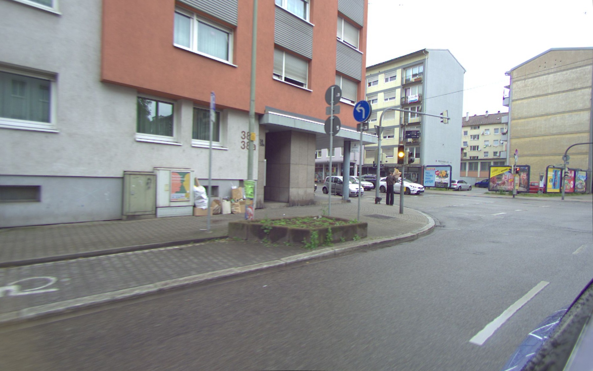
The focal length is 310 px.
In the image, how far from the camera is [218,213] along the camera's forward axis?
10.4 meters

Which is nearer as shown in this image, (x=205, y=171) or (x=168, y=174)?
(x=168, y=174)

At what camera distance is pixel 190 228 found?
7445 millimetres

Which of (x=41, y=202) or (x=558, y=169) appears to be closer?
(x=41, y=202)

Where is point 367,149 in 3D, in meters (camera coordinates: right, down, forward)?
(11.92, -5.01, 49.13)

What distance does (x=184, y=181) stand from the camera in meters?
9.51

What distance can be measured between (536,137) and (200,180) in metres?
52.5

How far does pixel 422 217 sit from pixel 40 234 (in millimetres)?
12066

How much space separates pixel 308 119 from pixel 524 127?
48351mm

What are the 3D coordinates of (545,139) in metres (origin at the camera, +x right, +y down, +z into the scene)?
(36.38, -5.80, 44.06)

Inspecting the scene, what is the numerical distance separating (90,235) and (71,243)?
2.33ft

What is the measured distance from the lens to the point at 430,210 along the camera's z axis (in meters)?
15.0

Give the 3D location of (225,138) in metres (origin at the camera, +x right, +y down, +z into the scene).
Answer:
(-2.39, -1.51, 10.95)

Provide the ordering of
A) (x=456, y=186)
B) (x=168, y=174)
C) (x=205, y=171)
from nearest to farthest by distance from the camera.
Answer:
1. (x=168, y=174)
2. (x=205, y=171)
3. (x=456, y=186)

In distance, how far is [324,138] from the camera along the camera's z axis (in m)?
15.9

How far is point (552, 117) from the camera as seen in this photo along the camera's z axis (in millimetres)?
43495

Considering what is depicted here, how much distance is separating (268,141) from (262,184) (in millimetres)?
2862

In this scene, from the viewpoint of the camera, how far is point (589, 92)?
1578 inches

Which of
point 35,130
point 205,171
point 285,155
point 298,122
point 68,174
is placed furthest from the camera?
point 285,155

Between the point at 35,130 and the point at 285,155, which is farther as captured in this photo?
the point at 285,155

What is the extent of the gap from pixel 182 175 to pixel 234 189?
1996 millimetres

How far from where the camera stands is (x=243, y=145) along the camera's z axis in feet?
37.2

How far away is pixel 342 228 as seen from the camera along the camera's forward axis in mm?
7176
